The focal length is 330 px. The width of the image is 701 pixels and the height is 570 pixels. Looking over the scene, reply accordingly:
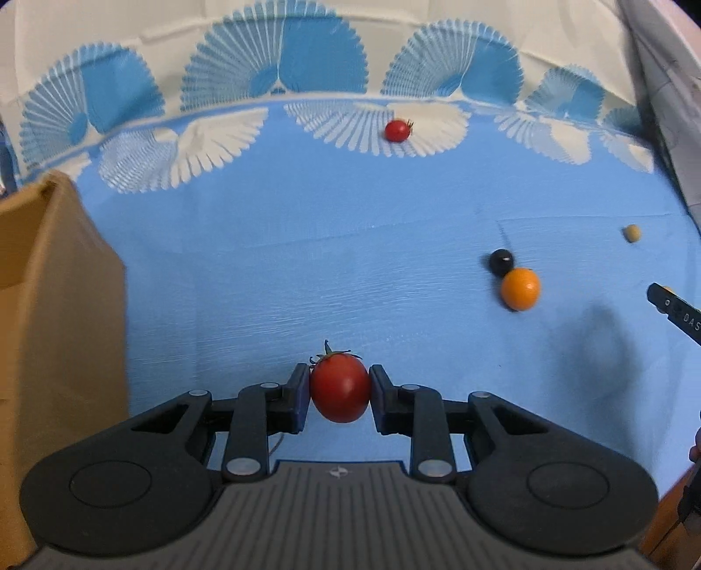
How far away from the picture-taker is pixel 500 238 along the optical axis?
1.028 ft

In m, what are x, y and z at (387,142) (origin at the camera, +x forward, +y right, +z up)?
(0.380, 0.059, 0.191)

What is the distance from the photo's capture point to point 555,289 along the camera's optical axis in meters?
0.285

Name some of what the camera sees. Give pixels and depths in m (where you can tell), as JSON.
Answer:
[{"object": "blue tablecloth", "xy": [307, 263], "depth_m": 0.286}, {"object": "red cherry tomato", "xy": [340, 388], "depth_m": 0.128}, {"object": "dark round fruit", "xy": [500, 262], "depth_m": 0.283}, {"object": "cardboard box", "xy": [57, 307]}, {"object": "orange fruit", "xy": [520, 288], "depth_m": 0.256}]

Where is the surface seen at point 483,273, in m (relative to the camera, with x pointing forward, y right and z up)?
(0.290, 0.136, 0.019)

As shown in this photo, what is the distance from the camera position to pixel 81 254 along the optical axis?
190 millimetres

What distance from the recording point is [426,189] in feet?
1.119

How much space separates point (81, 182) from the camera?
340 millimetres

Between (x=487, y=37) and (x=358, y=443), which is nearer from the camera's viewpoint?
(x=358, y=443)

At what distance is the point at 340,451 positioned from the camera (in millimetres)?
210

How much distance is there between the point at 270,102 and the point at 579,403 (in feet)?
1.724

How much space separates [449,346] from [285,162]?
0.265m

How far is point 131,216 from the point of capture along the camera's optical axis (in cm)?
30.9

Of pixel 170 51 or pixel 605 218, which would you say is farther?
pixel 605 218

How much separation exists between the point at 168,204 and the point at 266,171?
0.117 metres

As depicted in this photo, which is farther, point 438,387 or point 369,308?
point 369,308

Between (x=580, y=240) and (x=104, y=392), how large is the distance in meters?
0.512

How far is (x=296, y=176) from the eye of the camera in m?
0.340
